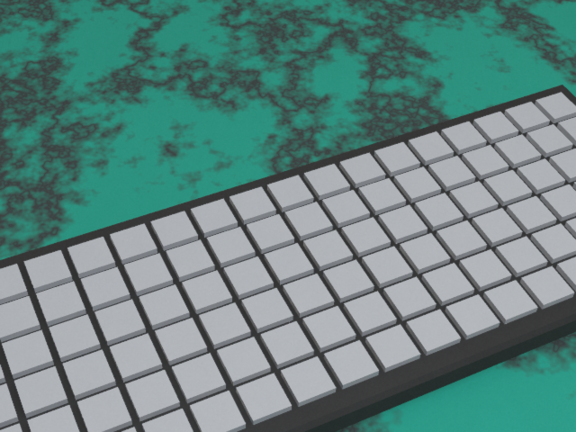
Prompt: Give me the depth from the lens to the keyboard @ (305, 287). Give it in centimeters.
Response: The camera is 40.0 centimeters from the keyboard @ (305, 287).

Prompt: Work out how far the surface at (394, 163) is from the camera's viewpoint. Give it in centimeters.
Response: I'd say 45.3 centimeters.

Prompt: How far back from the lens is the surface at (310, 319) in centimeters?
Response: Estimated at 38.9 centimeters.

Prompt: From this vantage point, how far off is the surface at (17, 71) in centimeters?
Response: The surface at (17, 71) sits about 51.8 centimeters away.

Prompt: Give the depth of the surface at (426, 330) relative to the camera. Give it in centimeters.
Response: Roughly 38.7 centimeters.

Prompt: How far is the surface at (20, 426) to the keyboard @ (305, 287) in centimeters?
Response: About 12.6 centimeters, straight-line.

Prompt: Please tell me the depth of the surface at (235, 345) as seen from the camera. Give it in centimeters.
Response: About 37.9 centimeters from the camera.

